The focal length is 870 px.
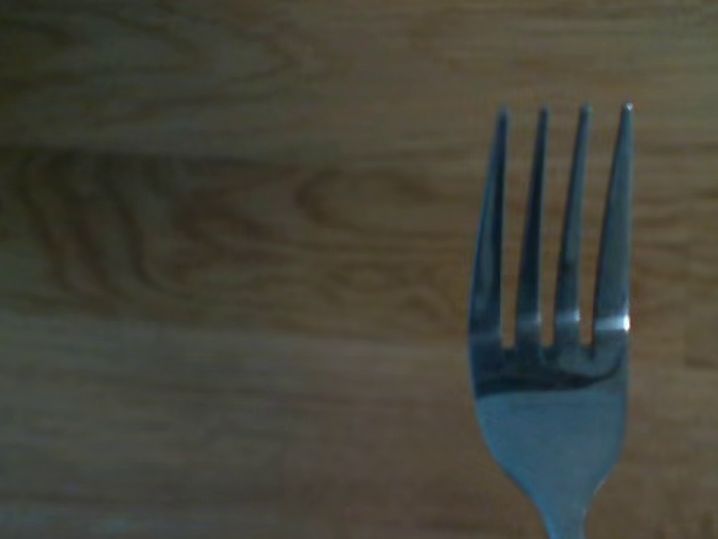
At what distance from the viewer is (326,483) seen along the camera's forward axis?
0.215 meters

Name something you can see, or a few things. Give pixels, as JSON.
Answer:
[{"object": "fork", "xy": [554, 384]}]

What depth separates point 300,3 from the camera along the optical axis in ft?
0.808

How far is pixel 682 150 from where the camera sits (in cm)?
22.8

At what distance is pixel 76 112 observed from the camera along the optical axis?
241 millimetres

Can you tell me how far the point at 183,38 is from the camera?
246 mm

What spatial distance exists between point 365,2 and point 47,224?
10.5 centimetres

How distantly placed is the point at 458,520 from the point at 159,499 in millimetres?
74

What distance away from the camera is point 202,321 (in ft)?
0.740

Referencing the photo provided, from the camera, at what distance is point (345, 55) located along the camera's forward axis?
0.791ft

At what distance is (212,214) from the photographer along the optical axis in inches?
9.14

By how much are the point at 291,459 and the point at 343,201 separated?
6.8cm

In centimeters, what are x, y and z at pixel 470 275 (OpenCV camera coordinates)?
(2.9, 0.1, 22.4)

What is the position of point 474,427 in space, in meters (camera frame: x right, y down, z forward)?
(0.029, 0.039, 0.215)

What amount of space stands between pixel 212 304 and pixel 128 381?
29mm
